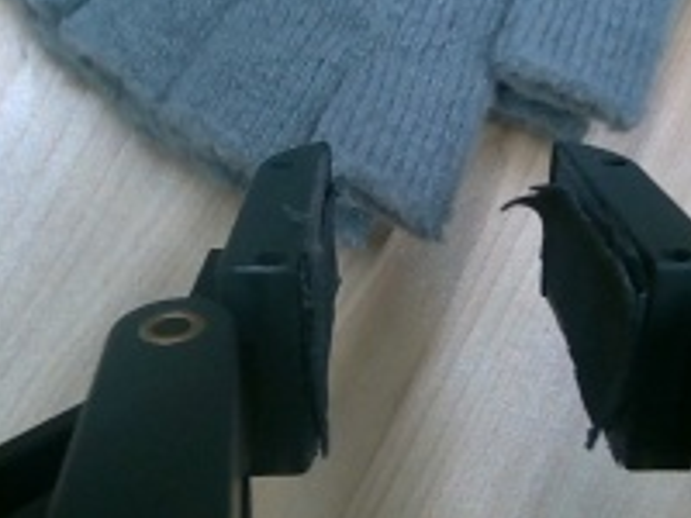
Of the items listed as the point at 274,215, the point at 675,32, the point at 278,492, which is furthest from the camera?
the point at 675,32

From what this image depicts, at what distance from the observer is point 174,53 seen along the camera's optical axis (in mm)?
134

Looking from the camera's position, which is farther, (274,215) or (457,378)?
(457,378)

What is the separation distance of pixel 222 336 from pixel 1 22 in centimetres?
9.8

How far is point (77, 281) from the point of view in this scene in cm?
13.4

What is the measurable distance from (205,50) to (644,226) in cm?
8.5

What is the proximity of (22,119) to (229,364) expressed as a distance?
0.294ft

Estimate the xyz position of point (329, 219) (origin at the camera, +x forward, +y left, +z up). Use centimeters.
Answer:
(9.9, 0.2, 0.5)

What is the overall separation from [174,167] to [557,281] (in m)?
0.07

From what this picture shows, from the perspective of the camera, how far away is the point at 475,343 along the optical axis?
5.42 inches

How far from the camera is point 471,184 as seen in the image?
143mm

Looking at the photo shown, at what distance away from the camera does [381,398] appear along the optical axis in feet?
0.44

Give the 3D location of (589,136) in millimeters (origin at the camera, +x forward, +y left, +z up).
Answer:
(145, -49, 24)

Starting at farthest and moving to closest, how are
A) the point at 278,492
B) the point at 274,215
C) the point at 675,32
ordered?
the point at 675,32 → the point at 278,492 → the point at 274,215

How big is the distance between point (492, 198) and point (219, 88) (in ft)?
0.18

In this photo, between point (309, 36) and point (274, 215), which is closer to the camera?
point (274, 215)

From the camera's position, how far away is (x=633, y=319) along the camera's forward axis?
7.7 centimetres

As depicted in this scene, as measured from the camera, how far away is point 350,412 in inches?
5.27

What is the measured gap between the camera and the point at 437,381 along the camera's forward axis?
0.14 m

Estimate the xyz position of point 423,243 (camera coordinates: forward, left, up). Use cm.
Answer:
(14.0, -1.5, 0.3)

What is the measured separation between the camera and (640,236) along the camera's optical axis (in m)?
0.08

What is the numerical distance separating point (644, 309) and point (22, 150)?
0.11m

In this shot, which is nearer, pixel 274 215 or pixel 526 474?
pixel 274 215
